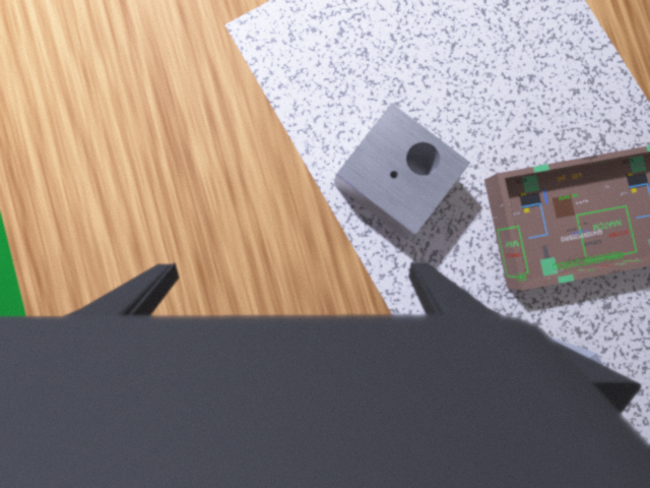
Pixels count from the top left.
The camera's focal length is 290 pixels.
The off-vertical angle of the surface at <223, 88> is 90°.
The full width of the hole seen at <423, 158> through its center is 1 inch.
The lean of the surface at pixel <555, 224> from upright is 90°.
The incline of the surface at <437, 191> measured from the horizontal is 0°.
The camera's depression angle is 87°.
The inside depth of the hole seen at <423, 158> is 1 inch.
